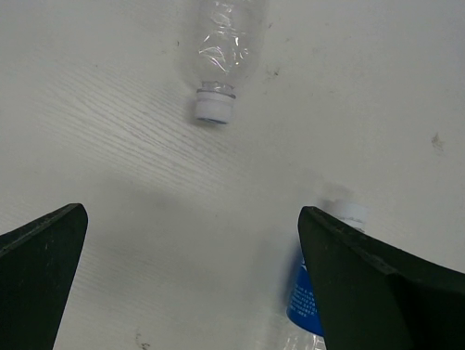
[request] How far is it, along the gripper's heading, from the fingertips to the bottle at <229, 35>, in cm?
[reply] 22.1 cm.
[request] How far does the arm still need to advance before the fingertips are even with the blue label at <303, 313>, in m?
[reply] 0.018 m.
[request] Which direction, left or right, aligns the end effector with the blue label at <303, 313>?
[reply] Right.
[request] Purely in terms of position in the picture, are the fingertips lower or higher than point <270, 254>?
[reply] Higher.
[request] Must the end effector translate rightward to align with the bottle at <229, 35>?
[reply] Yep.
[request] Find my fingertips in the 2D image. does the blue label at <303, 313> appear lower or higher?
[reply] Lower.
